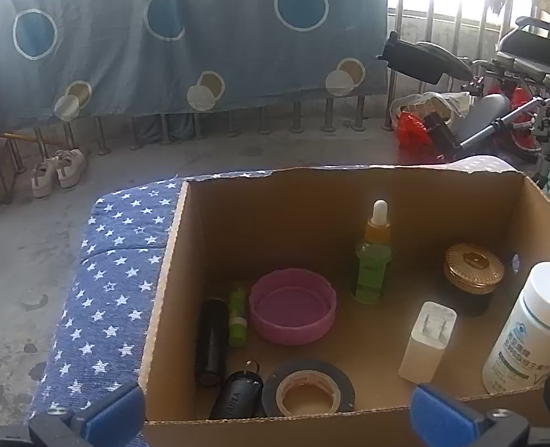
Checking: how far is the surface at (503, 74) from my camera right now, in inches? 54.9 in
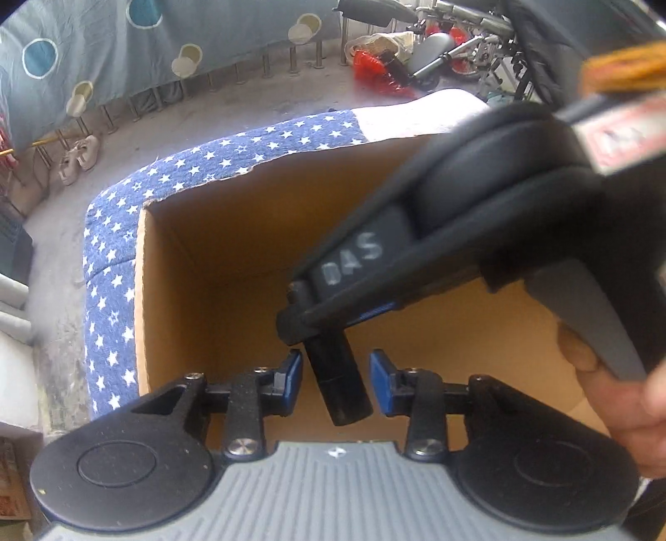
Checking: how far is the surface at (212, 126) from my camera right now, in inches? 45.4 in
